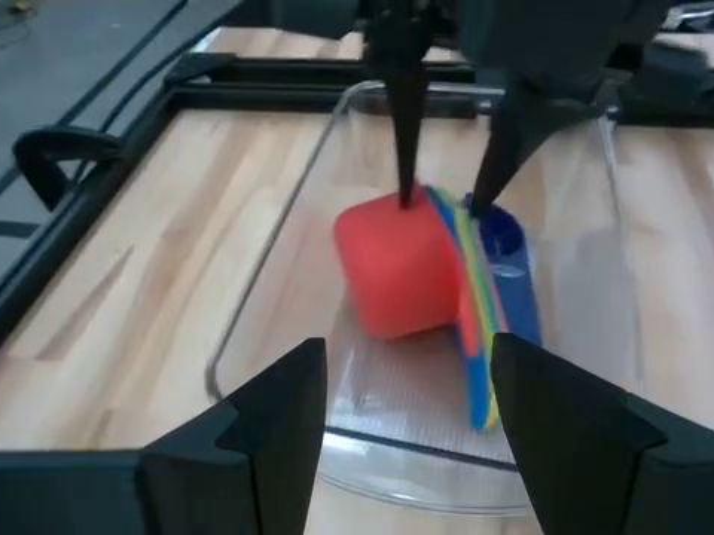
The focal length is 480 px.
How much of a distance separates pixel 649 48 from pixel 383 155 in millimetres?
249

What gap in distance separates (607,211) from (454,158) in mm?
131

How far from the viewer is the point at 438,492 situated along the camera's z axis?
9.46 inches

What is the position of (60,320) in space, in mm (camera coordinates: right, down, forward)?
(-203, 36, 329)

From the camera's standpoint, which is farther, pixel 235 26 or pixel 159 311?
pixel 235 26

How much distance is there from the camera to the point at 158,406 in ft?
0.93

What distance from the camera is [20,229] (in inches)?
65.59

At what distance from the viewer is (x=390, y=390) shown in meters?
0.28

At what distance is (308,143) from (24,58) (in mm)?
2894

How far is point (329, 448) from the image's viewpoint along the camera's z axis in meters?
0.26

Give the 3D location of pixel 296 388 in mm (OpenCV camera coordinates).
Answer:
(-10, 19, 77)

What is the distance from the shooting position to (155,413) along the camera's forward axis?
0.915ft

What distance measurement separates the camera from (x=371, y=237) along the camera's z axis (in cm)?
25.5

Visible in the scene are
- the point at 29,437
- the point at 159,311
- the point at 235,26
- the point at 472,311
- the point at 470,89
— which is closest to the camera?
the point at 472,311

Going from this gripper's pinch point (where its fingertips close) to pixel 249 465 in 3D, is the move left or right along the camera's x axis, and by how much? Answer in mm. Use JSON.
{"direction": "left", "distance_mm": 24}

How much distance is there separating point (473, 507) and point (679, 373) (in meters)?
0.14

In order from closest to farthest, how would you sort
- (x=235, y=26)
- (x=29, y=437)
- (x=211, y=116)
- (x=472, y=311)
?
(x=472, y=311)
(x=29, y=437)
(x=211, y=116)
(x=235, y=26)

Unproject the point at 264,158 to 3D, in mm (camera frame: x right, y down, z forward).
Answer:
(-84, -98, 436)

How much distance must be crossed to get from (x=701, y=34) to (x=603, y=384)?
2.064 feet

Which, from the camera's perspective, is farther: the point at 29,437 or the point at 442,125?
the point at 442,125

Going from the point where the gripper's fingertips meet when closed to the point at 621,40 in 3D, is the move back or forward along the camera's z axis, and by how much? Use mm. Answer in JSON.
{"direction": "forward", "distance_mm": 47}

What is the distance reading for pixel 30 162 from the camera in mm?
421

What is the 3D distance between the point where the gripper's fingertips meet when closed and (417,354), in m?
0.19

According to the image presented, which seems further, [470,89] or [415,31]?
[470,89]

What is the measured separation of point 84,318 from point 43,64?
2803 millimetres

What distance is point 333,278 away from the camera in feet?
1.11

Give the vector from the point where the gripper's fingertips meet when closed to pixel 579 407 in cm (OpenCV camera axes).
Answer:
(2.1, 0.0, -4.0)
